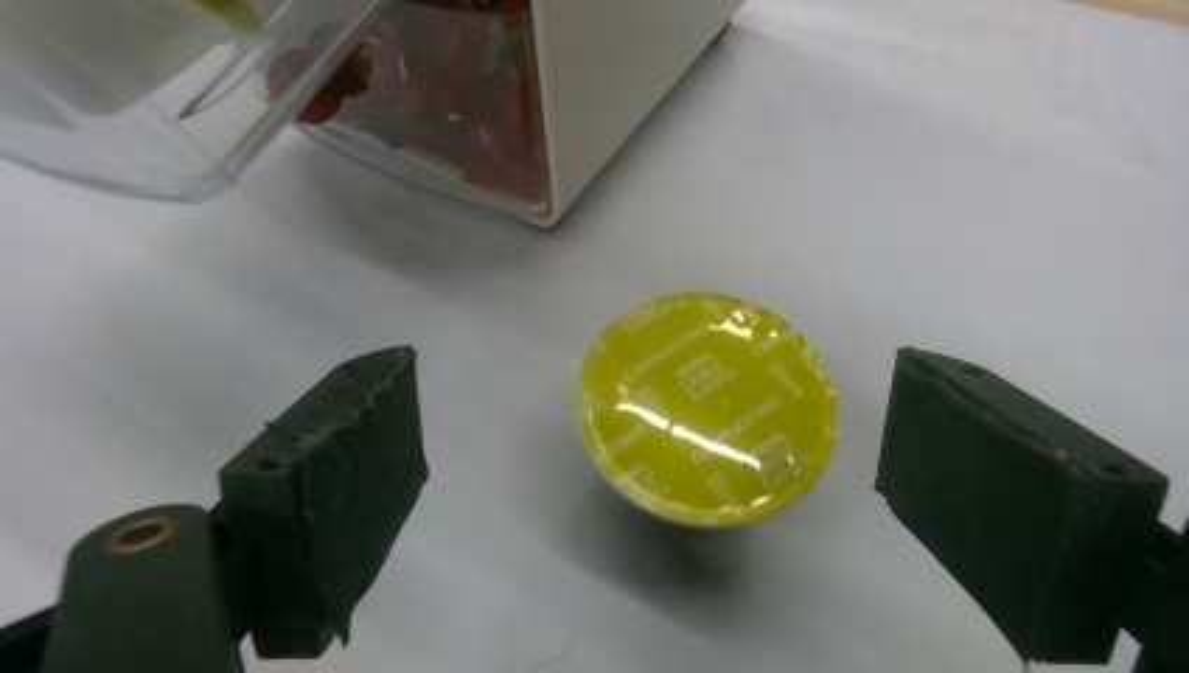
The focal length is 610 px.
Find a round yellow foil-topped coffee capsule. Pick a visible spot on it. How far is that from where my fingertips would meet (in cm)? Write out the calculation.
Where the fingertips would meet: pixel (641, 371), depth ≈ 11.2 cm
Round yellow foil-topped coffee capsule: pixel (708, 408), depth ≈ 12.1 cm
Forward = object depth - fingertip depth = 12.1 - 11.2 = 0.9 cm
Right of the fingertips ≈ 1.4 cm
Down from the fingertips ≈ 0.8 cm
Total distance = sqrt(forward^2 + right^2 + down^2) = sqrt(0.9^2 + 1.4^2 + 0.8^2) = 1.8 cm
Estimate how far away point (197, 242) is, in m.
0.20
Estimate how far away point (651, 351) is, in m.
0.13
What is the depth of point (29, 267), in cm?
19.7
